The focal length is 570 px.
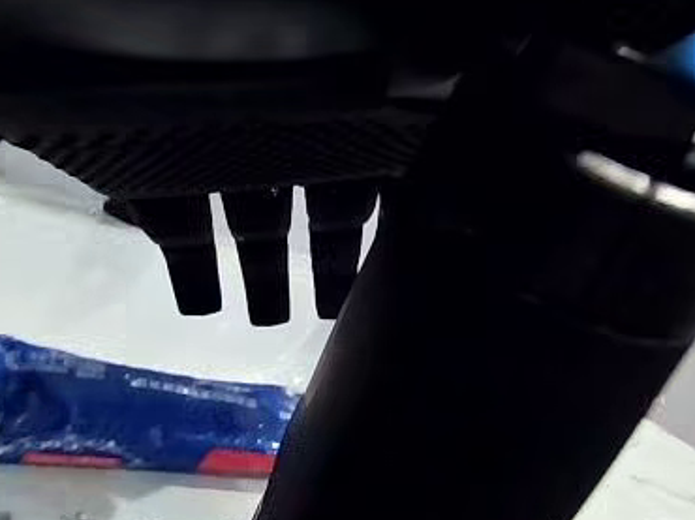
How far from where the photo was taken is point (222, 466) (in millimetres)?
171

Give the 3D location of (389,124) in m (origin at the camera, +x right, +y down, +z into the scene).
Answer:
(0.005, -0.014, 0.065)

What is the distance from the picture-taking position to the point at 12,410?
144mm

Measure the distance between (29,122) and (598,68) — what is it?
52 mm

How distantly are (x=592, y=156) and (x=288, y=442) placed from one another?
1.75 inches

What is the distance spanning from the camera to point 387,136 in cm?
6.8

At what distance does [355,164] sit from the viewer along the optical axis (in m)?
0.08

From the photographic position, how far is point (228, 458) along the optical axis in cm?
17.1

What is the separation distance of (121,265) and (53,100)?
451mm

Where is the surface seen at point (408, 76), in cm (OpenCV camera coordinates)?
(0.6, -1.7, 5.6)

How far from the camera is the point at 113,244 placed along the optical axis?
0.47 m

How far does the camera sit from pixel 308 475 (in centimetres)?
6.0

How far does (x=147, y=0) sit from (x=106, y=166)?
2.8 centimetres

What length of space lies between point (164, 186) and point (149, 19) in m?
0.03

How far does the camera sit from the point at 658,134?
0.170 feet

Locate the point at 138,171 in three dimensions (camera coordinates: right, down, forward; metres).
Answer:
(-0.027, -0.011, 0.074)

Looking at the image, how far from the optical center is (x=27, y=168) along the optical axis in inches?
20.41

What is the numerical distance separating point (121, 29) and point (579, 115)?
0.127 feet
